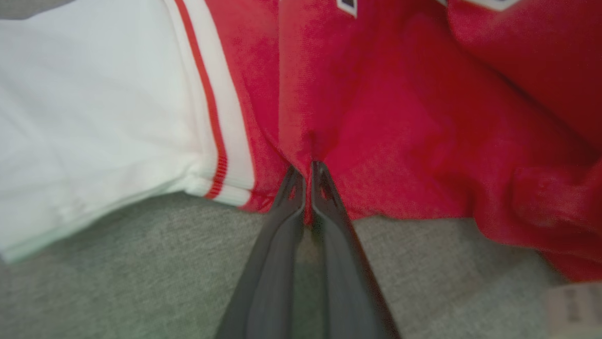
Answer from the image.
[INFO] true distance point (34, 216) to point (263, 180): 0.075 meters
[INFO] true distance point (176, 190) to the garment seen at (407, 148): 0.093 meters
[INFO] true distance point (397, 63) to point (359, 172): 0.059 meters
